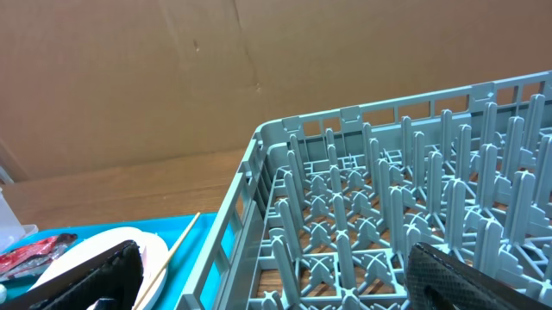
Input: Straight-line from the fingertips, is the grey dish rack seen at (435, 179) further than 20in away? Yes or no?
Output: No.
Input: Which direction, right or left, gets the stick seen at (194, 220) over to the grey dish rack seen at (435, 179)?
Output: Right.
